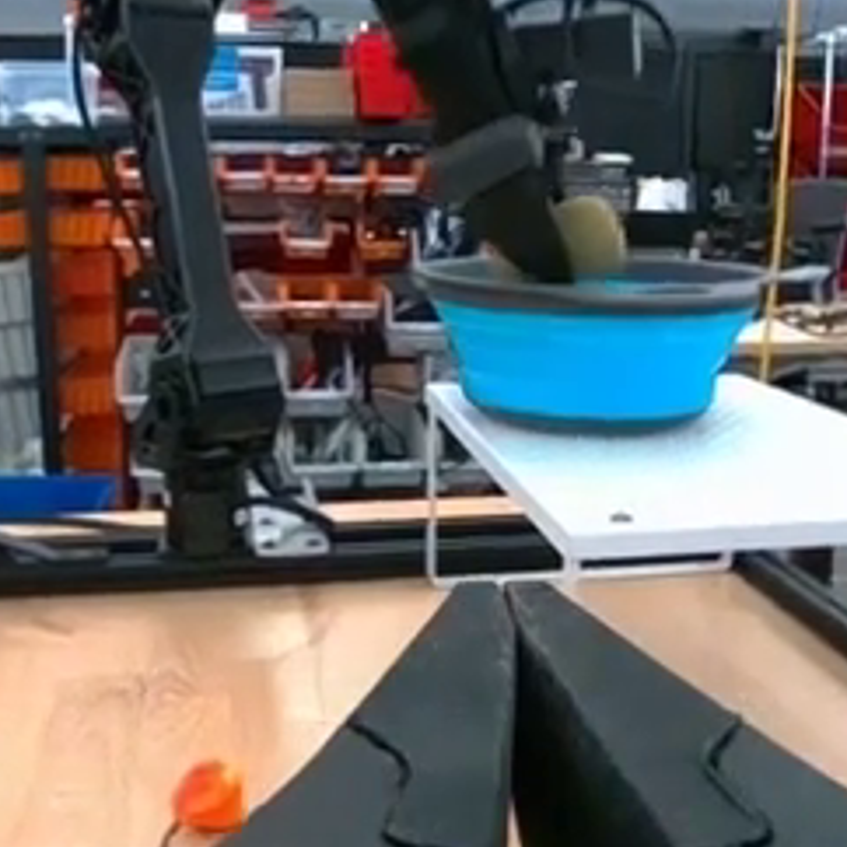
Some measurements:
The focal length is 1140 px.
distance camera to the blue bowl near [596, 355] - 561 mm
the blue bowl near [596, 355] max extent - 145 mm
